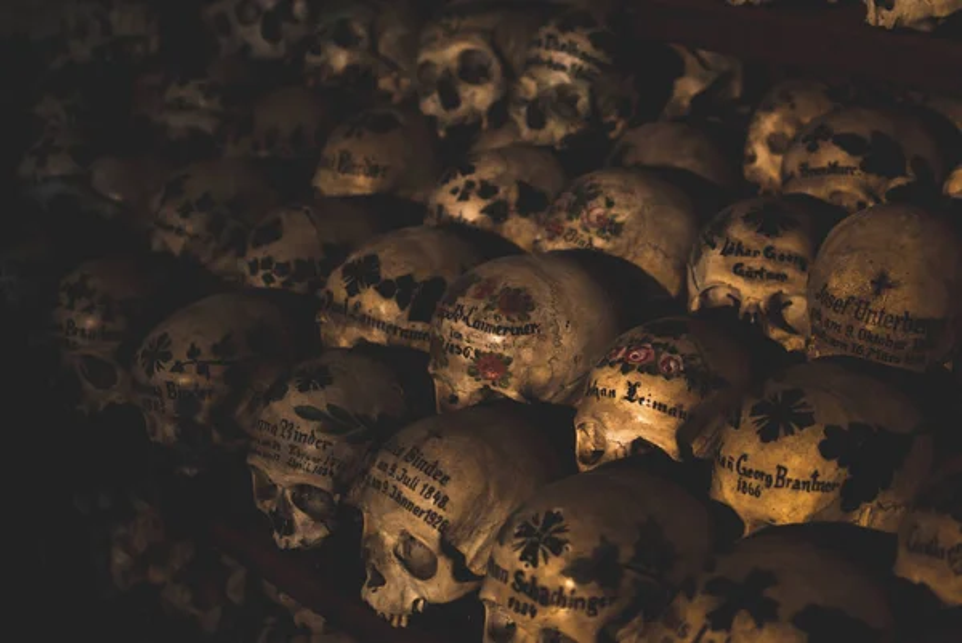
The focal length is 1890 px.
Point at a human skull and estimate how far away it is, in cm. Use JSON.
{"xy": [821, 451], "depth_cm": 133.6}
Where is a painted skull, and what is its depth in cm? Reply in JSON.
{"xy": [444, 504], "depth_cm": 146.9}
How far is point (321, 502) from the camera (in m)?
1.635
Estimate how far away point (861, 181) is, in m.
1.508
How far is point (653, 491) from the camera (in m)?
1.399
